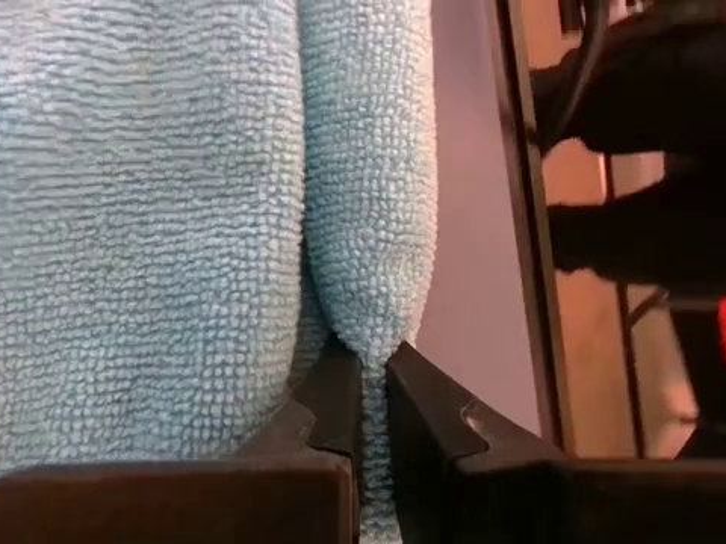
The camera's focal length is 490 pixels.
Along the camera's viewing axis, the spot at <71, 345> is 89 millimetres out.
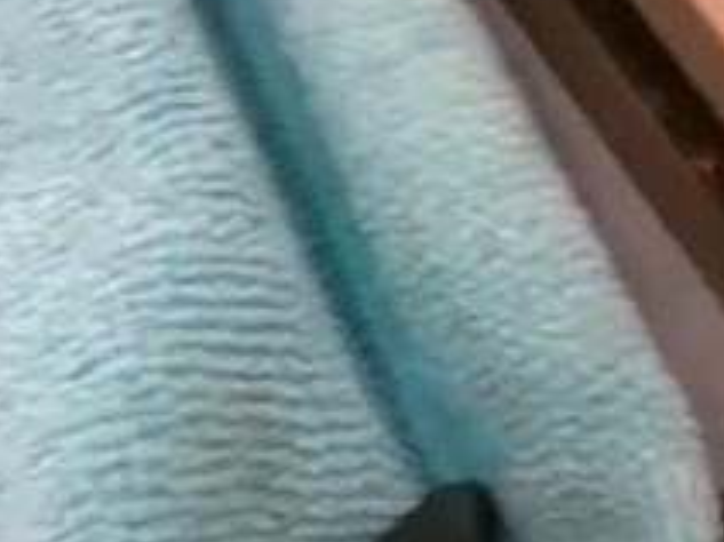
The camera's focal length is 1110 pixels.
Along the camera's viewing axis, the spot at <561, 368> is 95 millimetres out.
